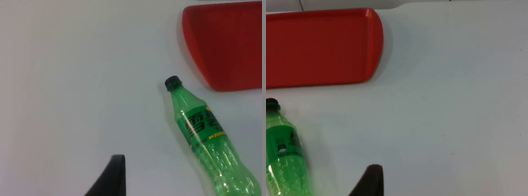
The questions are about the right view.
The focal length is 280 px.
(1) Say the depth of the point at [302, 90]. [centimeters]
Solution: 55cm.
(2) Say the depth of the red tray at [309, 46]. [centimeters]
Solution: 64cm.
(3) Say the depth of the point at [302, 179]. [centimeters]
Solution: 38cm.
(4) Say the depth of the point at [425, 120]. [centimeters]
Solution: 48cm.
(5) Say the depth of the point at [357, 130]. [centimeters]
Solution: 48cm.
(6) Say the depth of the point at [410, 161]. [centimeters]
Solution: 43cm.
